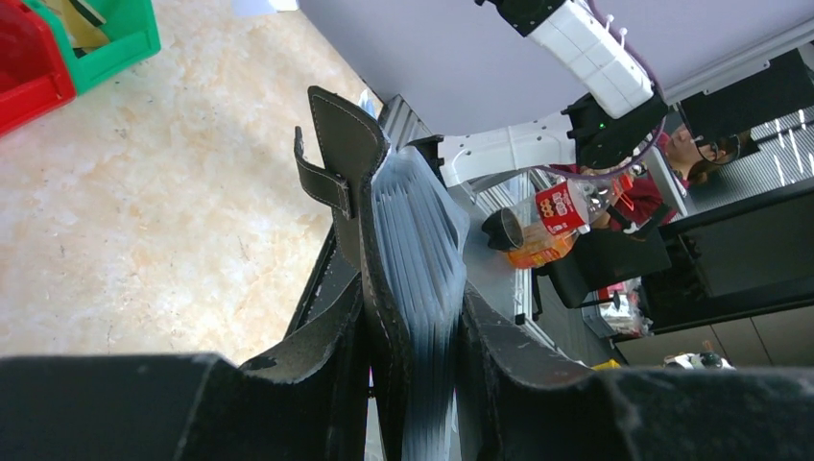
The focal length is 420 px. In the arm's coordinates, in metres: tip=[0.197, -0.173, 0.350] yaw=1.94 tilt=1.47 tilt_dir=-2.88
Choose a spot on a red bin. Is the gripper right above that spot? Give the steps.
Red bin: pixel (37, 88)
Going straight down, the gripper lands at: (131, 400)
Gap right in the image ≈ -0.156 m
Gap up in the image ≈ 0.222 m
Image right, in the arm's axes = (cos(yaw), sin(yaw)) = (cos(1.94), sin(1.94)) = (-0.361, 0.933)
Image up, in the arm's axes = (-sin(yaw), cos(yaw)) = (-0.933, -0.361)
Move = gap right * image right + gap up * image up = -0.156 * (-0.361, 0.933) + 0.222 * (-0.933, -0.361) = (-0.151, -0.226) m
New position = tip + move = (0.197, -0.173) + (-0.151, -0.226) = (0.046, -0.399) m
Distance to move = sqrt((-0.151)^2 + (-0.226)^2) = 0.272 m
Lined up (within 0.02 m)? 0.272 >= 0.02, so no
